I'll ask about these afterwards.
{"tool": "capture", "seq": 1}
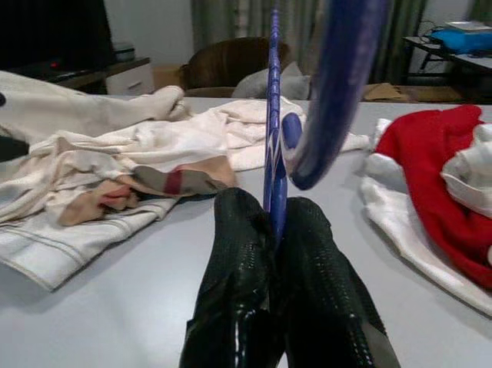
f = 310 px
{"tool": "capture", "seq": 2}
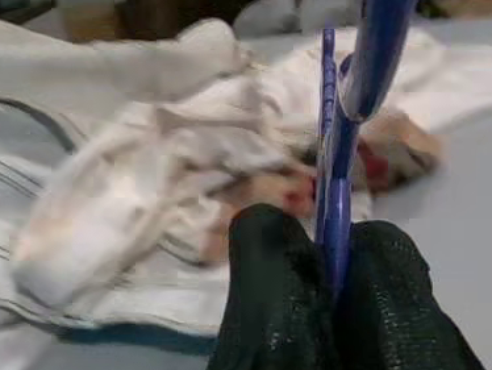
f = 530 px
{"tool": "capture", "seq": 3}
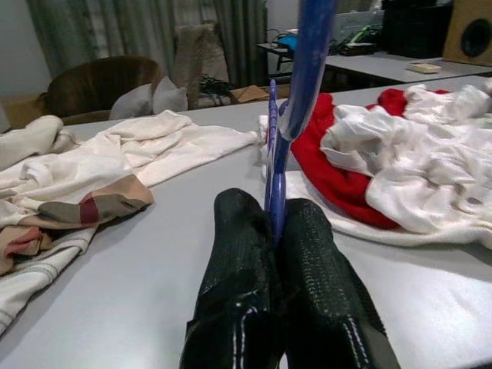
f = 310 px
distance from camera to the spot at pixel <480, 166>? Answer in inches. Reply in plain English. In camera coordinates, the spot at pixel <480, 166> has a depth of 12.9 inches.
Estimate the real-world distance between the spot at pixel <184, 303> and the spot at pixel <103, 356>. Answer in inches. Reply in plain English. Measured in 3D, the distance from the spot at pixel <184, 303> to the spot at pixel <103, 356> is 2.6 inches.
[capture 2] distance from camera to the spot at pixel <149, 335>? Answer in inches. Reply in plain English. The spot at pixel <149, 335> lies at roughly 10.5 inches from the camera.
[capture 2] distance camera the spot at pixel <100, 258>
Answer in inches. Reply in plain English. The spot at pixel <100, 258> sits 10.6 inches from the camera.
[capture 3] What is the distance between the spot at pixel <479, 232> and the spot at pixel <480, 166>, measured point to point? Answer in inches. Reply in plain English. The actual distance between the spot at pixel <479, 232> and the spot at pixel <480, 166> is close to 3.6 inches.
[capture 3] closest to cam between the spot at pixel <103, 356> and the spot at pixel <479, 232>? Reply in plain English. Measured from the camera, the closer of the spot at pixel <103, 356> and the spot at pixel <479, 232> is the spot at pixel <103, 356>.
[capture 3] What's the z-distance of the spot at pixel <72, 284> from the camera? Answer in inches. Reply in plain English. The distance between the lens and the spot at pixel <72, 284> is 11.1 inches.
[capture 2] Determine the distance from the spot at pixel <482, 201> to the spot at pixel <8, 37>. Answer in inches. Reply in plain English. The actual distance between the spot at pixel <482, 201> and the spot at pixel <8, 37> is close to 13.8 inches.
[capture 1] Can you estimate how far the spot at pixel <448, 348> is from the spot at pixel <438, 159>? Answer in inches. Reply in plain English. As the crow flies, the spot at pixel <438, 159> to the spot at pixel <448, 348> is 7.8 inches.
